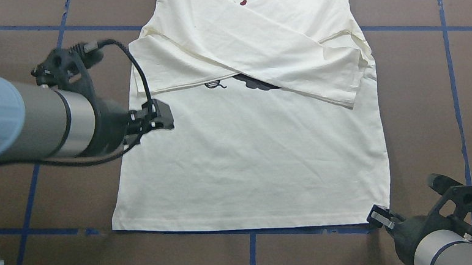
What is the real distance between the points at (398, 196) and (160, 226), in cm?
43.0
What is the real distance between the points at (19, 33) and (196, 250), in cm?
57.3
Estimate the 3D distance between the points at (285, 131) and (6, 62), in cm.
57.7
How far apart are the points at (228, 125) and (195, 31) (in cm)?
21.1
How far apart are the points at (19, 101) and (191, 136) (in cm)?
43.5
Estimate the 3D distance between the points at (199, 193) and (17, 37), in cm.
50.7
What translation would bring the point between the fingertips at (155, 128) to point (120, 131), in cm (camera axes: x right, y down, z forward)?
-0.7, -1.3, -13.9
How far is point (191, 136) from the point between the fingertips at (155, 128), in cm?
14.7
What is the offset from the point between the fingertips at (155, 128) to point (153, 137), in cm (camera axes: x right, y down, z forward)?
-3.9, 3.2, 14.0
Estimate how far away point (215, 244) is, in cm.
74.8
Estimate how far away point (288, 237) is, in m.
0.756
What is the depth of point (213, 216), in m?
0.762
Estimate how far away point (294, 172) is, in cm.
79.4
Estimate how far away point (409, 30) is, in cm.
89.9
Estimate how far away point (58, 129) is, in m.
0.442
